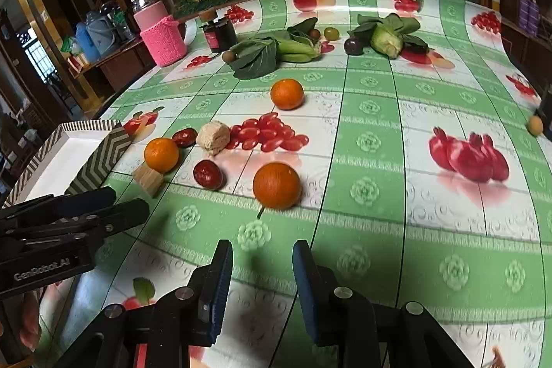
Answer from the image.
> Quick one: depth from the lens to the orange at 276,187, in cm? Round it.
~15 centimetres
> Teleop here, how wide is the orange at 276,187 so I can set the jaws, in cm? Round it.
~3 centimetres
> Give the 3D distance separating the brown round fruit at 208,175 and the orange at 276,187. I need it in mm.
~61 millimetres
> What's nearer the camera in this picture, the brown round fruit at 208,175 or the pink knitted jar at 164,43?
The brown round fruit
